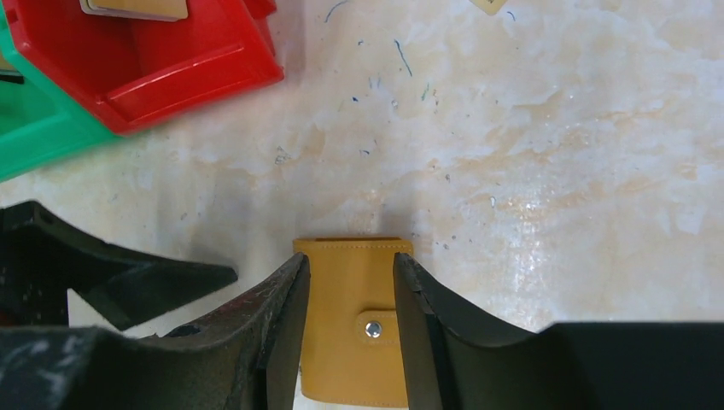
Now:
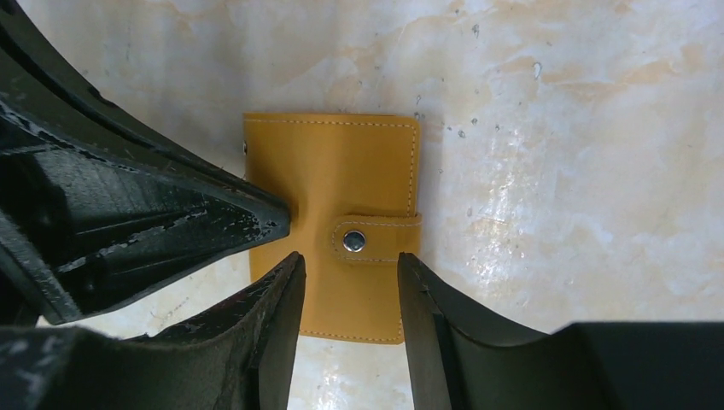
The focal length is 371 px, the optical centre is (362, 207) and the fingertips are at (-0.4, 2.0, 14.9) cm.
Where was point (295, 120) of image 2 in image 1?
[327, 245]
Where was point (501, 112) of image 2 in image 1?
[472, 230]
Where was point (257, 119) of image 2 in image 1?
[301, 245]
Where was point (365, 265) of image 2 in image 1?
[382, 346]
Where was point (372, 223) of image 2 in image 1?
[385, 315]
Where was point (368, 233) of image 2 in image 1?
[383, 323]
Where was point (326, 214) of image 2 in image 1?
[354, 311]
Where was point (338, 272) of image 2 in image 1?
[362, 352]
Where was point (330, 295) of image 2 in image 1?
[359, 370]
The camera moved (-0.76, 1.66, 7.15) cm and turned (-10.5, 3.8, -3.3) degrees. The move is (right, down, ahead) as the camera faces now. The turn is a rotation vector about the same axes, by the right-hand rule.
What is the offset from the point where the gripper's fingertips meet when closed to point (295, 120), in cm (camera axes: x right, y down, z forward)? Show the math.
Same point in image 1: (327, 245)
Lens distortion: small
Corrected for the turn = (327, 245) rotated by (10.5, -3.8, 3.3) degrees = (302, 174)
Shift in y = 174 − 120 = 54 px
Pixels from centre = 174 − 207 = -33 px
Depth = (focal length × move down − pixels from centre × move ahead) ÷ shift = (371 × 1.66 − (-33) × 7.15) ÷ 54 = (615.86 − (-235.95)) ÷ 54 = 851.81 ÷ 54 = 15.8 cm
Right of the camera = (x − centre x) × depth ÷ focal length = (295 − 362) × 15.8 ÷ 371 = -2.9 cm
Down from the camera = (y − centre y) × depth ÷ focal length = (120 − 207) × 15.8 ÷ 371 = -3.7 cm
From the fingertips = (right, down, depth) − fingertips = (-2.9, -3.7, 15.8) − (-0.4, 2.0, 14.9) = (-2.5, -5.7, 0.9) cm
Is that point where the fingertips would close? no
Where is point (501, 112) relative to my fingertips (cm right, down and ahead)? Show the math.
Same point in image 1: (472, 230)
Lens distortion: small
Corrected for the turn = (472, 230) rotated by (10.5, -3.8, 3.3) degrees = (447, 168)
Shift in y = 168 − 112 = 56 px
Pixels from centre = 168 − 207 = -39 px
Depth = (focal length × move down − pixels from centre × move ahead) ÷ shift = (371 × 1.66 − (-39) × 7.15) ÷ 56 = (615.86 − (-278.85)) ÷ 56 = 894.71 ÷ 56 = 16.0 cm
Right of the camera = (x − centre x) × depth ÷ focal length = (501 − 362) × 16.0 ÷ 371 = 6.0 cm
Down from the camera = (y − centre y) × depth ÷ focal length = (112 − 207) × 16.0 ÷ 371 = -4.1 cm
From the fingertips = (right, down, depth) − fingertips = (6.0, -4.1, 16.0) − (-0.4, 2.0, 14.9) = (6.4, -6.1, 1.1) cm
Is that point where the fingertips would close? no
